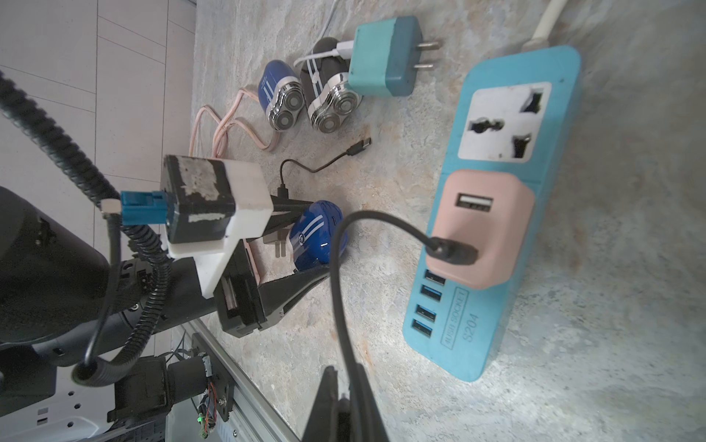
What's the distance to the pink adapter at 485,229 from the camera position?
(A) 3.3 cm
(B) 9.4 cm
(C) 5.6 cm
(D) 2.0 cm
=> B
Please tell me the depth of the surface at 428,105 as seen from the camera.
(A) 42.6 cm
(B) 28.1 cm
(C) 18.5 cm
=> C
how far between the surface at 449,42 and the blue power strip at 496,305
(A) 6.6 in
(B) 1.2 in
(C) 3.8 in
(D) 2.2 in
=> A
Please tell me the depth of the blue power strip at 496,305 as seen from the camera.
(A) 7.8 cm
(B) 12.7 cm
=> B
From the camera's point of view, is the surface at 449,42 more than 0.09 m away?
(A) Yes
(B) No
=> A
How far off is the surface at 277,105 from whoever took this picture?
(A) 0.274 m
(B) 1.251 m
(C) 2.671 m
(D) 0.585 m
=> A
